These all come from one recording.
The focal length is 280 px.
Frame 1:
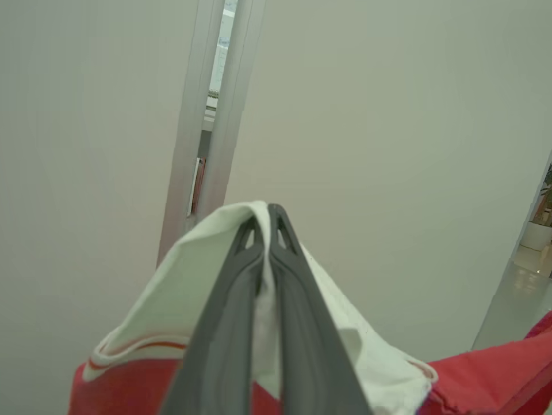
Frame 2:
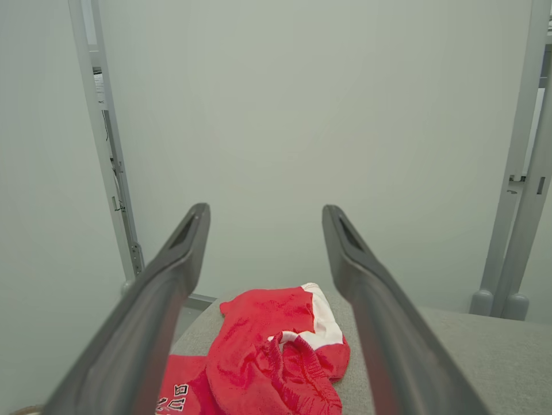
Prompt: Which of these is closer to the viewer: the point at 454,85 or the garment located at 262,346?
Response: the garment located at 262,346

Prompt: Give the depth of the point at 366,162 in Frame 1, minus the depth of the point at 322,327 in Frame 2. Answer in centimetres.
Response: 16.8 centimetres

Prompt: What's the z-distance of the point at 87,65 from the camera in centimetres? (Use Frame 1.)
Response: 31.0 centimetres

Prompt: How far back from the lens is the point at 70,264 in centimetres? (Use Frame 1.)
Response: 35.5 centimetres

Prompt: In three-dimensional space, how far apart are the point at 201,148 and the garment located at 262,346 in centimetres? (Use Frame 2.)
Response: 57.1 centimetres

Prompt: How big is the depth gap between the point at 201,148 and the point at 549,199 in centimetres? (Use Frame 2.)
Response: 18.5 centimetres

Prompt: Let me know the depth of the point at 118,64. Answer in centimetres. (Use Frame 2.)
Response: 74.1 centimetres

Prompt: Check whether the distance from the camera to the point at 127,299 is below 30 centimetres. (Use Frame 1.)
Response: nope

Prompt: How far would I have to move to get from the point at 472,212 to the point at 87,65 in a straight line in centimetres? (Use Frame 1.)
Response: 81.6 centimetres

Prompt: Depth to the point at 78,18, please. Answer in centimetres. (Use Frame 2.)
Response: 50.6 centimetres

